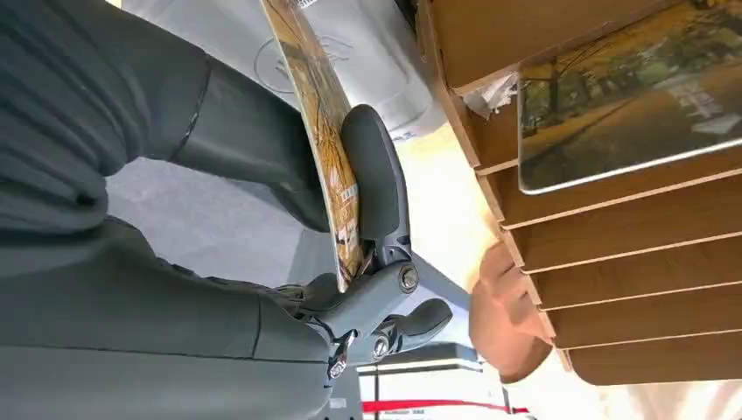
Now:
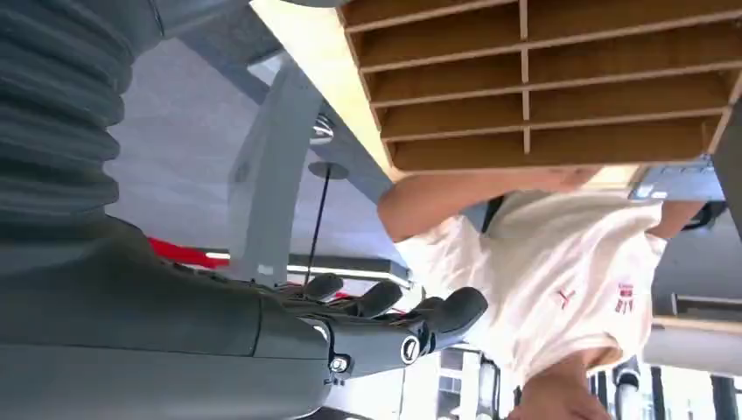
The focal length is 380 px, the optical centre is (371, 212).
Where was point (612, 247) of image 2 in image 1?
out of view
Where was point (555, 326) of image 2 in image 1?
out of view
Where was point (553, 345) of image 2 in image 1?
out of view
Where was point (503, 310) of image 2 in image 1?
out of view
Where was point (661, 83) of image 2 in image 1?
out of view
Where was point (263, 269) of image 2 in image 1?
[334, 410]
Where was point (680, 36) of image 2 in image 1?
out of view
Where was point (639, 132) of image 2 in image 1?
out of view
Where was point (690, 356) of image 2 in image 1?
out of view
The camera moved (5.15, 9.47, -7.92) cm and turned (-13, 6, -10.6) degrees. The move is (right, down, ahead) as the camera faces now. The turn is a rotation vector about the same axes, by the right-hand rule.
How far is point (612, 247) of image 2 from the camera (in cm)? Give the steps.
Same point in image 1: out of view, so can't triangulate
Depth by eye ≈ 74.1 cm
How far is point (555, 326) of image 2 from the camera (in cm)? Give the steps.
Same point in image 1: out of view, so can't triangulate
Depth by eye ≈ 72.6 cm
